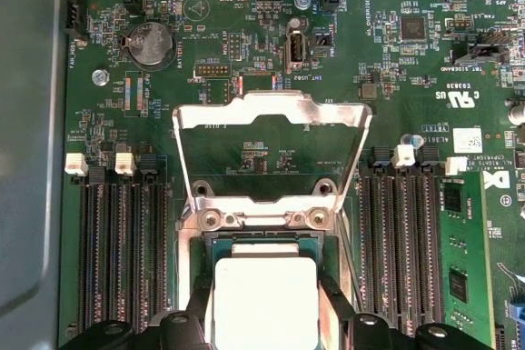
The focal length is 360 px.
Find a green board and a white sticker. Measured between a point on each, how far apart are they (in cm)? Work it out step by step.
Green board: at (229, 34), depth ≈ 16.8 cm
White sticker: at (467, 138), depth ≈ 16.3 cm
Gap across the image ≈ 12.0 cm
Depth gap = 16.8 − 16.3 = 0.5 cm
Straight-line distance = √(gap across the image² + depth gap²) = √(12.0² + 0.5²) = 12.0 cm
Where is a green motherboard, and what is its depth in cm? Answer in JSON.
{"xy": [440, 68], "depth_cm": 16.7}
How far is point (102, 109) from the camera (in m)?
0.165
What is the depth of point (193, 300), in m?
0.127
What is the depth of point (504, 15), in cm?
16.9
